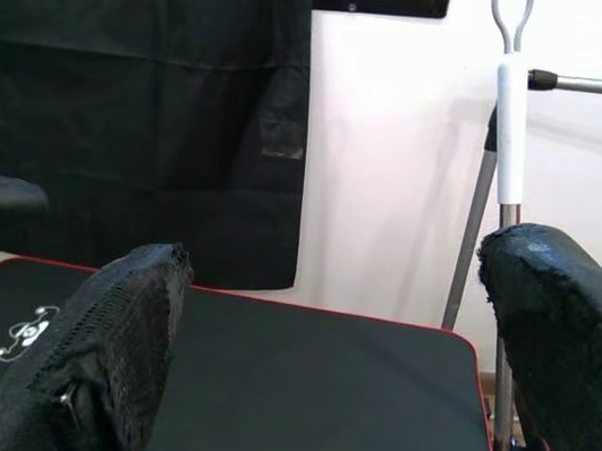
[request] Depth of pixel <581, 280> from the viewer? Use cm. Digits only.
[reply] 7.3
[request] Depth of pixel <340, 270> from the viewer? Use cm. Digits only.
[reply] 91.5
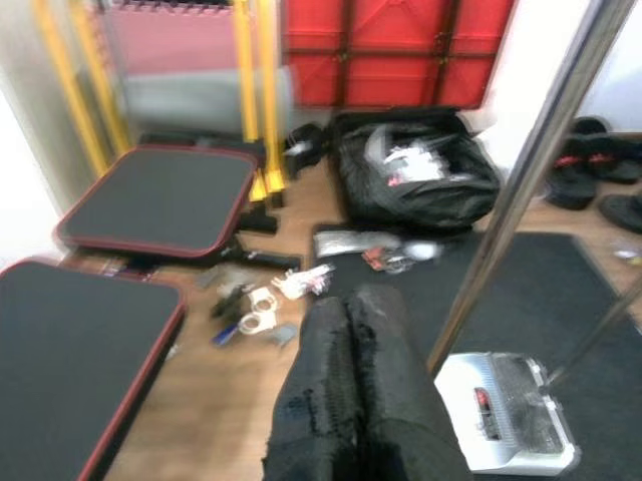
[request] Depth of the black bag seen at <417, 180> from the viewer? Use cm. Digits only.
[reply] 115.4
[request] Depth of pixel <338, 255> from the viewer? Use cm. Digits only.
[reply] 120.6
